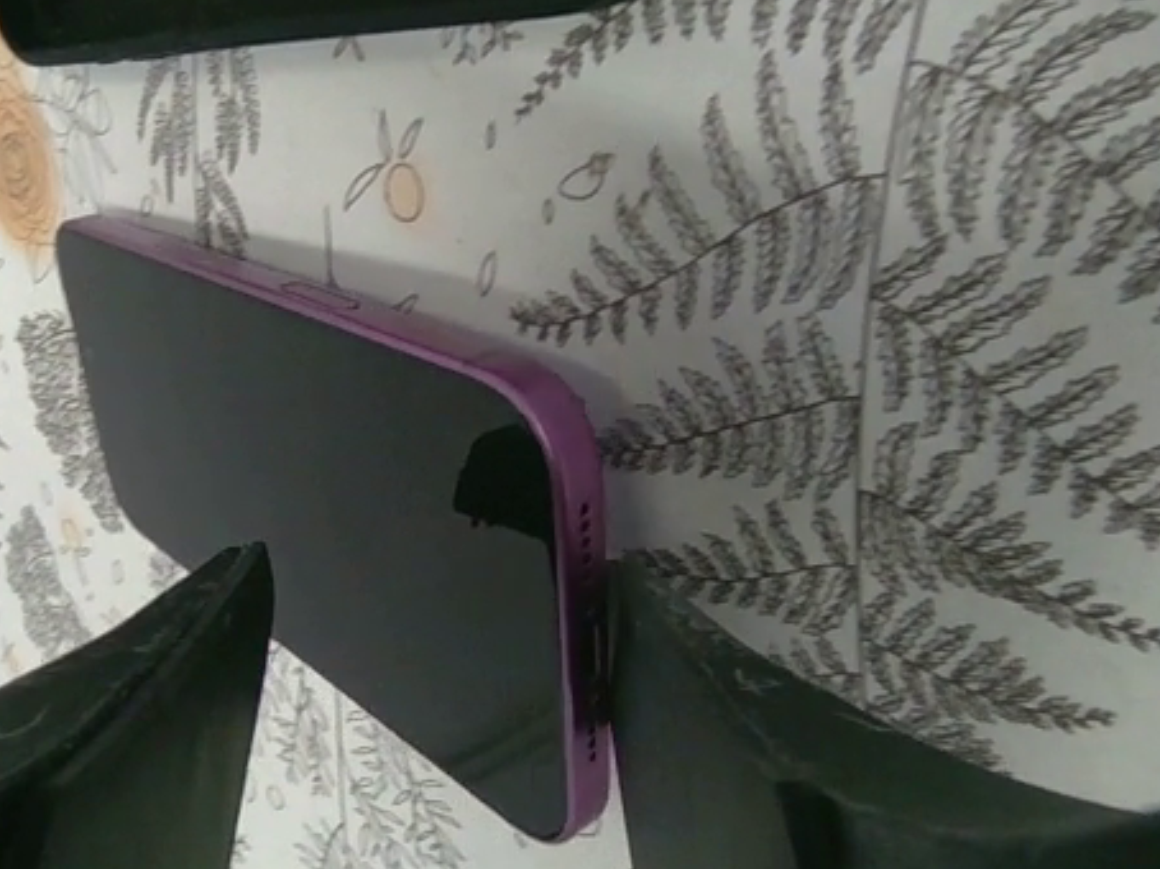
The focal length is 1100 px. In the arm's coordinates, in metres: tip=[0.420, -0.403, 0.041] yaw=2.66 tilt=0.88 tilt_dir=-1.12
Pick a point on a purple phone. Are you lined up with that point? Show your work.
Purple phone: pixel (330, 428)
Spot straight below the gripper: (471, 558)
Gap right in the picture ≈ -0.032 m
Gap up in the picture ≈ 0.010 m
Picture right, in the arm's axes = (cos(yaw), sin(yaw)) = (cos(2.66), sin(2.66)) = (-0.886, 0.463)
Picture up, in the arm's axes = (-sin(yaw), cos(yaw)) = (-0.463, -0.886)
Move = gap right × picture right + gap up × picture up = -0.032 × (-0.886, 0.463) + 0.010 × (-0.463, -0.886) = (0.024, -0.024) m
Goal = tip + move = (0.420, -0.403) + (0.024, -0.024) = (0.444, -0.427) m
Distance to move = √(0.024² + (-0.024)²) = 0.034 m
Lined up (within 0.02 m)? 0.034 ≥ 0.02, so no
